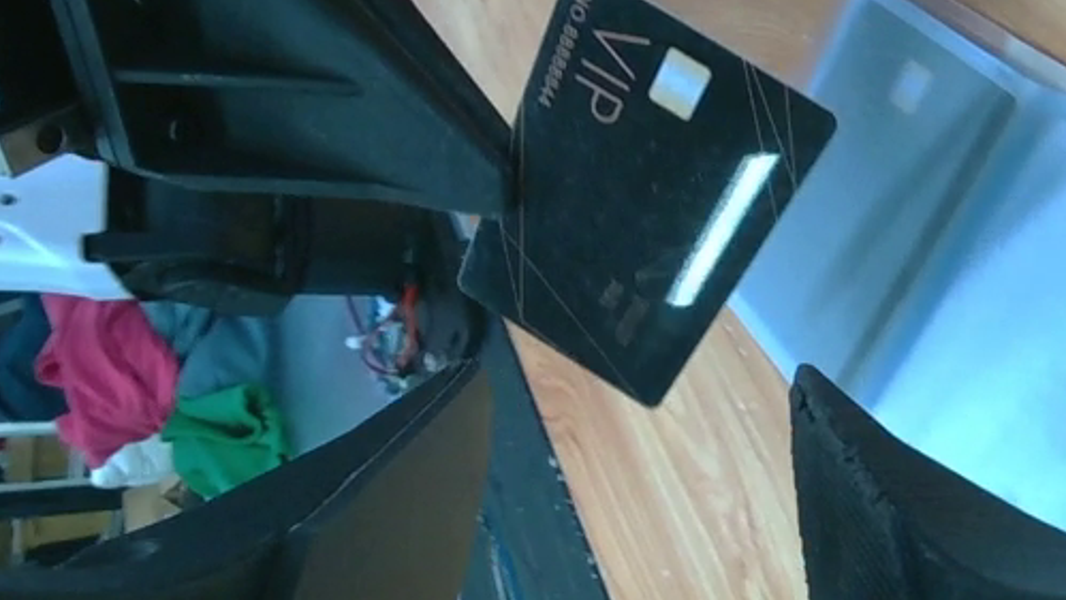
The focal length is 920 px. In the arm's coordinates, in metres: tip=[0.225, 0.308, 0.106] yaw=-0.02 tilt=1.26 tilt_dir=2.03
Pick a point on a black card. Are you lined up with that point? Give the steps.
Black card: pixel (665, 139)
Going straight down, the gripper lands at: (953, 385)
Error right in the picture: about -0.006 m
Error up in the picture: about 0.043 m
Picture right, in the arm's axes = (cos(yaw), sin(yaw)) = (cos(-0.02), sin(-0.02)) = (1.000, -0.020)
Picture up, in the arm's axes = (-sin(yaw), cos(yaw)) = (0.020, 1.000)
Move = error right * picture right + error up * picture up = -0.006 * (1.000, -0.020) + 0.043 * (0.020, 1.000) = (-0.005, 0.043) m
Target = tip + move = (0.225, 0.308) + (-0.005, 0.043) = (0.220, 0.351) m
Length of the move = sqrt((-0.005)^2 + 0.043^2) = 0.043 m
Lined up (within 0.02 m)? 0.043 >= 0.02, so no
